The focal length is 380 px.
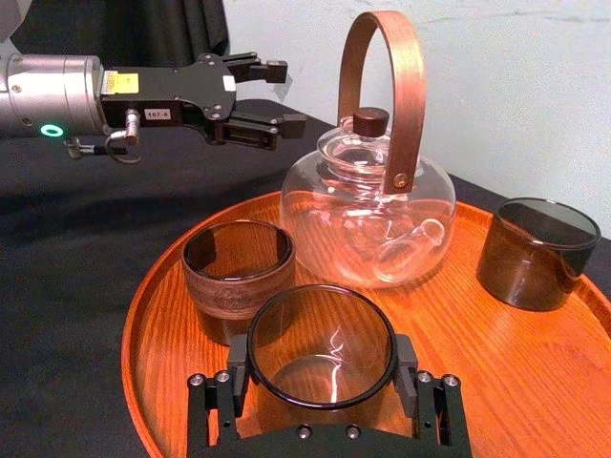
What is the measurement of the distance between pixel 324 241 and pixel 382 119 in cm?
9.9

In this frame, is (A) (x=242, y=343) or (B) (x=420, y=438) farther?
(A) (x=242, y=343)

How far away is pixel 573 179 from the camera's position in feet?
1.227

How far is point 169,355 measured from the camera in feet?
0.795

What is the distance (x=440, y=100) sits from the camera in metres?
0.474

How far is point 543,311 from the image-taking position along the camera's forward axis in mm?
269

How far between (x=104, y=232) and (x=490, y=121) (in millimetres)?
437

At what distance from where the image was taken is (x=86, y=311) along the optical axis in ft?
0.931

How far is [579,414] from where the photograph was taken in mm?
206

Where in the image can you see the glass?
(322, 354)

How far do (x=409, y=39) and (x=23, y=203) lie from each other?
1.485 ft

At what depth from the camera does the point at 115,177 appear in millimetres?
489

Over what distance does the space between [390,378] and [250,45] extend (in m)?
0.834

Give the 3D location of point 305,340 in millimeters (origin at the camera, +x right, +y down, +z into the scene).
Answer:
(-1, 57, 202)

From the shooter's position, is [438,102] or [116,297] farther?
[438,102]

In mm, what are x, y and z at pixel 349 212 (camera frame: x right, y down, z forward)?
(30, -16, 265)

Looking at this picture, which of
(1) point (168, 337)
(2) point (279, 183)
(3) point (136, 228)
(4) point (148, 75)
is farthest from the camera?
(2) point (279, 183)

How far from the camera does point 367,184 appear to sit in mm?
264
